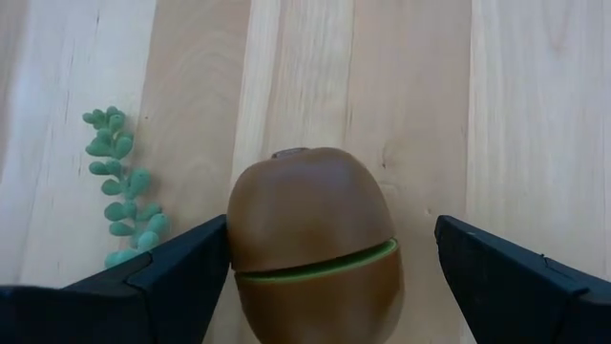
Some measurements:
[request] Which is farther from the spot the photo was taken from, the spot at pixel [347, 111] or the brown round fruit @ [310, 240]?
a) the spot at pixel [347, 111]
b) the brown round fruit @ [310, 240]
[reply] a
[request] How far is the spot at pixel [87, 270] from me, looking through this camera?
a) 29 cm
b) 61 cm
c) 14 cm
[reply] c
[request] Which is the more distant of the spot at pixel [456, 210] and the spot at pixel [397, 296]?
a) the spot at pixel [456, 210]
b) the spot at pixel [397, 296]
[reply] a
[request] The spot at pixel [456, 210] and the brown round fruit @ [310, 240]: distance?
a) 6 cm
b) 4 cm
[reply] a
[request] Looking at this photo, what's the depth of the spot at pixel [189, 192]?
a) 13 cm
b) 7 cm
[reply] a
